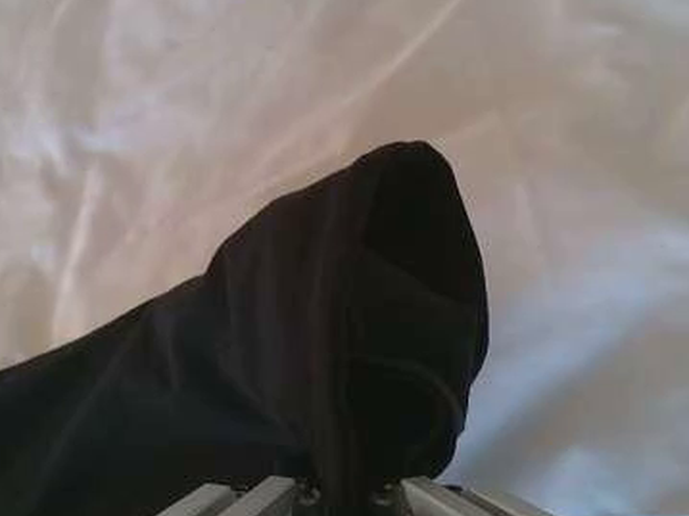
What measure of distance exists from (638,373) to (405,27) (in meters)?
0.245

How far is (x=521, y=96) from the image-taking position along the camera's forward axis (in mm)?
361

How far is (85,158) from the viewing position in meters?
0.472

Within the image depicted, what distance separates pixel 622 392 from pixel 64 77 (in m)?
0.434

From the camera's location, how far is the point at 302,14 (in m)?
0.471

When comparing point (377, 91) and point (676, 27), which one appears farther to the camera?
point (377, 91)

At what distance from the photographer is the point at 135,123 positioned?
47.1 centimetres

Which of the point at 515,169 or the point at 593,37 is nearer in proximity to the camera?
the point at 515,169

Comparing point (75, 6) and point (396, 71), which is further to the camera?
point (75, 6)

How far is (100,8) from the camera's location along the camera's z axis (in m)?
0.564

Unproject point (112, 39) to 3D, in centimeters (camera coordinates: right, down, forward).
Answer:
(-16.6, -15.6, 53.5)

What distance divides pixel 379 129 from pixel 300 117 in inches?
2.09

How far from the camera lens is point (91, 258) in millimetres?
407

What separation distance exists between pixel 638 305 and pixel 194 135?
0.271m

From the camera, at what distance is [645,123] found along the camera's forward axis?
327mm

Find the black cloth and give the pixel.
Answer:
(365, 313)

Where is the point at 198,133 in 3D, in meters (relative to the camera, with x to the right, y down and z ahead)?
(-0.086, -0.073, 0.441)

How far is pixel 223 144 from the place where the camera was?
1.393 ft
